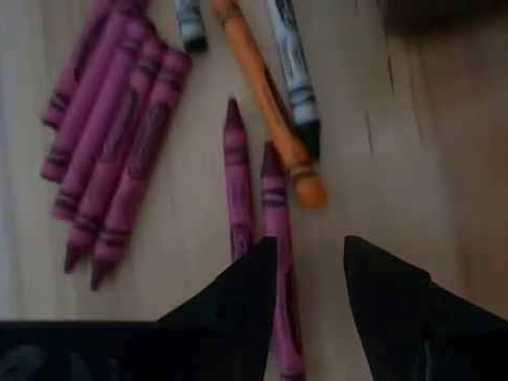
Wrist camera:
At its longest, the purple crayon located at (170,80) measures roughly 0.092 m.
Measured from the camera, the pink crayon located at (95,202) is 0.124 m away.
